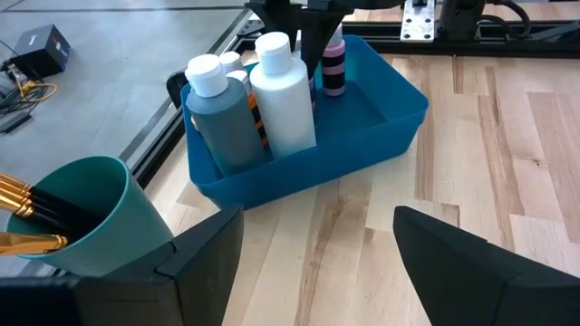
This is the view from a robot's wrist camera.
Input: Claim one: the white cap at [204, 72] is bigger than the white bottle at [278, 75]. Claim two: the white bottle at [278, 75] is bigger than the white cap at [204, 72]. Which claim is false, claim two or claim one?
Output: claim one
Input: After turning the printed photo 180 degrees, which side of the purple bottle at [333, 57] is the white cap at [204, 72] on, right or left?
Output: right
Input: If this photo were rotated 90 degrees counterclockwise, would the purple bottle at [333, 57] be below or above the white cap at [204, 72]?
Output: above
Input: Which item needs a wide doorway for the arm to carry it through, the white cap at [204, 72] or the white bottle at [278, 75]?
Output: the white bottle
